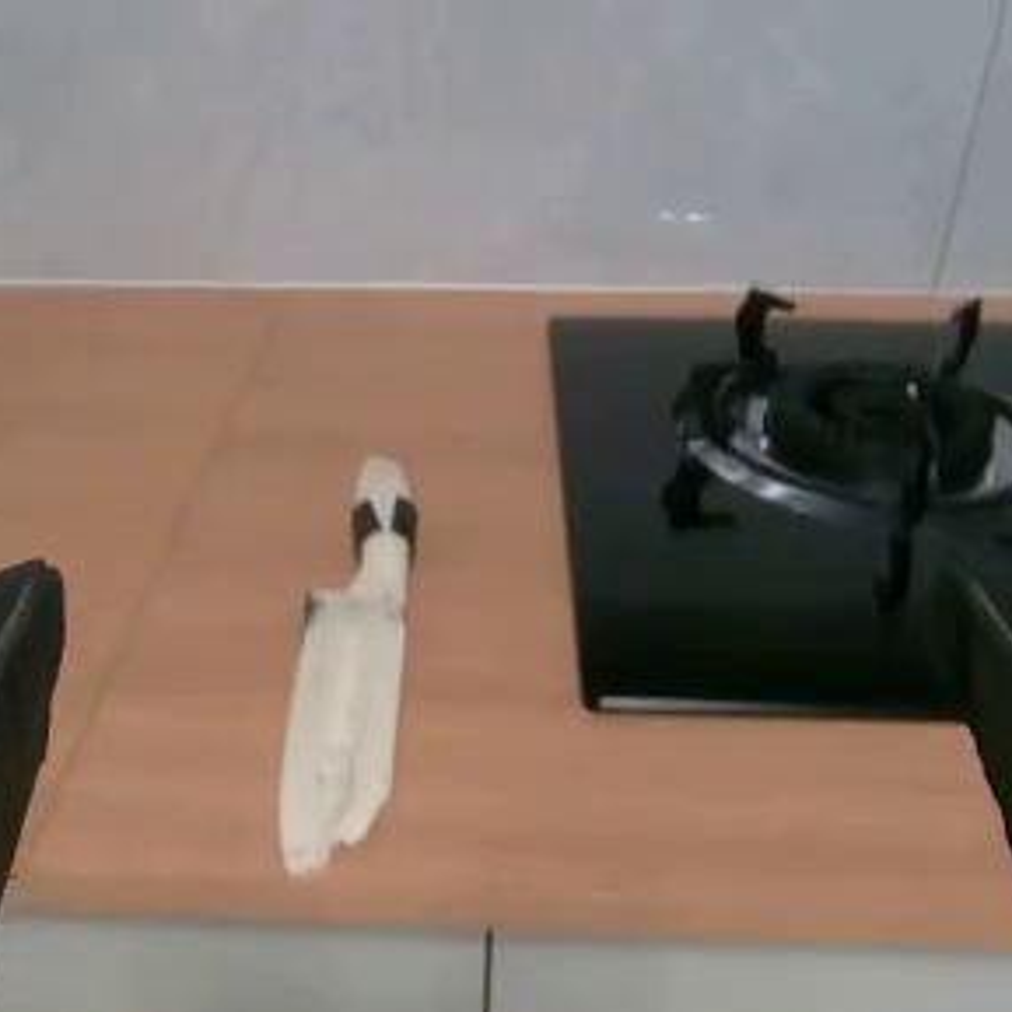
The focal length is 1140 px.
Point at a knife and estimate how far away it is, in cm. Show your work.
Location: (355, 667)
Edge pixels: (300, 662), (404, 675)
Apparent size = √((404 − 300)² + (675 − 662)²) = 105 px
True size ≈ 4.0 cm
Distance = focal length × true size / apparent size = 1140 × 4.0 / 105 = 43.4 cm
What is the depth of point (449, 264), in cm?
90.1
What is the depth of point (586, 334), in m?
0.727
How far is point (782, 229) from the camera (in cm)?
88.4
